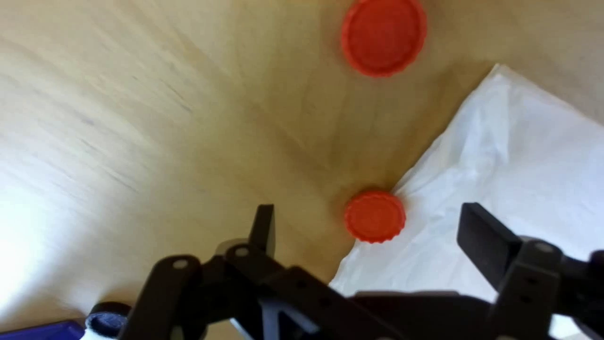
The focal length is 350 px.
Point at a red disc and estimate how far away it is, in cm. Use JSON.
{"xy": [375, 216], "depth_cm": 18.3}
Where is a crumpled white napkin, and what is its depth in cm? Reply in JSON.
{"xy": [532, 150], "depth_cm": 17.1}
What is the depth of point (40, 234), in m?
0.19
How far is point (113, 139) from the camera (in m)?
0.16
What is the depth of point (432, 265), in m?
0.22
